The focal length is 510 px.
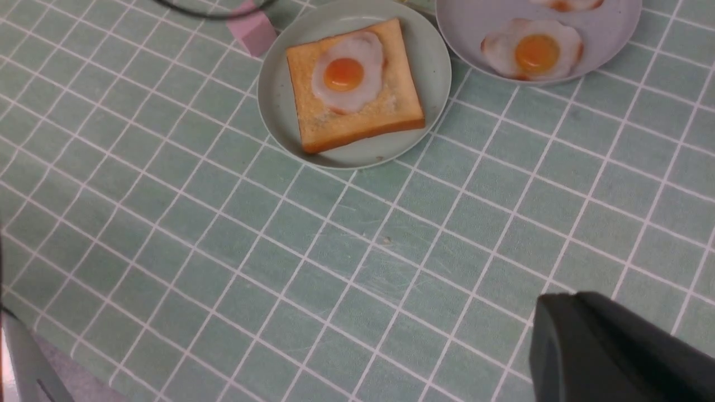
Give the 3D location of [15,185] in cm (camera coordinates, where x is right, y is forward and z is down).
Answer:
(-37.1, 53.5, -2.6)

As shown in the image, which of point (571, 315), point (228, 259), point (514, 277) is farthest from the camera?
point (228, 259)

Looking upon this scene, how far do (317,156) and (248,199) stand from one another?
78 mm

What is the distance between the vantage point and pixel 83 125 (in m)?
0.548

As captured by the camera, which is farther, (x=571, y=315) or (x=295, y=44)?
(x=295, y=44)

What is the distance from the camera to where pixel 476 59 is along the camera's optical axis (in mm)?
488

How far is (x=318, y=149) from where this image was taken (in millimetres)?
482

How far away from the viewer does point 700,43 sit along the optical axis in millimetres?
467

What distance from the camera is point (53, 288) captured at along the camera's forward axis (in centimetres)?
48.7

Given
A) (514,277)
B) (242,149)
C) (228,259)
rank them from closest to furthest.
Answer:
(514,277)
(228,259)
(242,149)

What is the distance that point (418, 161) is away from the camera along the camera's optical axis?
472 mm

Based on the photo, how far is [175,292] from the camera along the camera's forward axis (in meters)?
0.466

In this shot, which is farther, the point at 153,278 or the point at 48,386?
the point at 48,386

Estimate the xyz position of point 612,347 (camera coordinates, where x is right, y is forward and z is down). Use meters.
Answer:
(0.043, 0.090, 0.024)

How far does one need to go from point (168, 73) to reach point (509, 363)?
17.77 inches

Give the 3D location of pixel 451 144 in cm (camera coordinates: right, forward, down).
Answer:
(7.7, 47.2, -6.2)

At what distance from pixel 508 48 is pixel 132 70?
0.402m

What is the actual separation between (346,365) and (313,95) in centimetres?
25.1

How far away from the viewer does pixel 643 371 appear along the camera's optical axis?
85mm

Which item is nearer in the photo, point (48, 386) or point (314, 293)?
point (314, 293)

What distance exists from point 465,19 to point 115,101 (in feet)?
1.248

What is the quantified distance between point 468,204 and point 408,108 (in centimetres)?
10.4

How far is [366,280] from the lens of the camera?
0.442 meters
